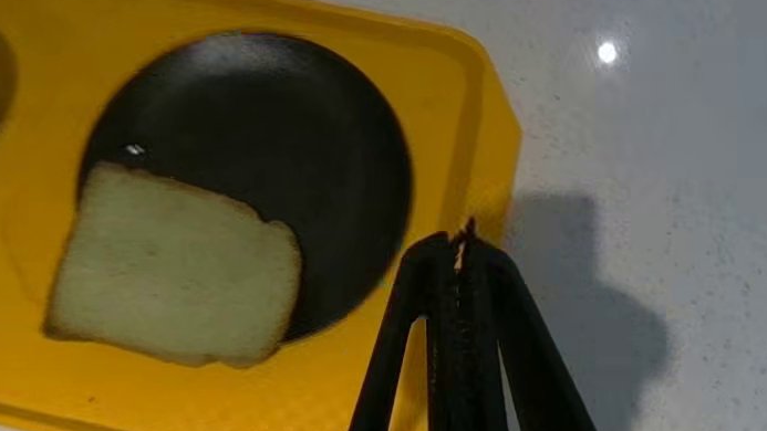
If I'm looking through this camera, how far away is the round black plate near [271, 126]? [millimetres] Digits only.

438

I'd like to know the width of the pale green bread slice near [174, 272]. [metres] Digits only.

0.13

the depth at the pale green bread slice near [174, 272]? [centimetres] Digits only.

40

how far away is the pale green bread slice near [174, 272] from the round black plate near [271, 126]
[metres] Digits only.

0.11

